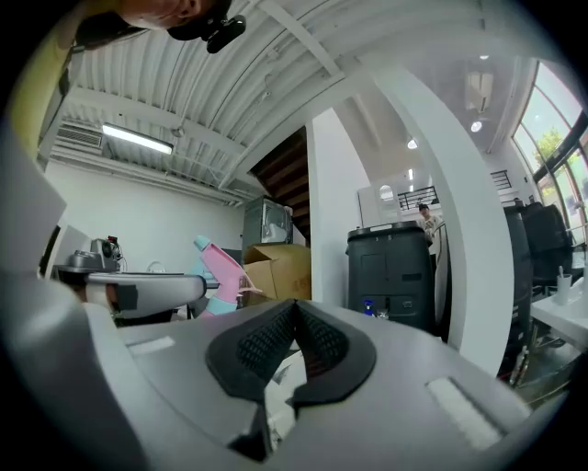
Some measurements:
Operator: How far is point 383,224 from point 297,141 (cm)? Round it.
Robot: Just about 166 cm.
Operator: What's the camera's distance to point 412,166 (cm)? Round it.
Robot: Its depth is about 401 cm.
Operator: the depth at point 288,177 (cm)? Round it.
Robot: It's 225 cm away.
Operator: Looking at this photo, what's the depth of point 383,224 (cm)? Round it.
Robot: It's roughly 73 cm from the lens.
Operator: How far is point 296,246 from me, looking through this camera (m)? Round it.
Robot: I'd estimate 1.33 m.
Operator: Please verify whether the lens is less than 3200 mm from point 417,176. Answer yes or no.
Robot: No.
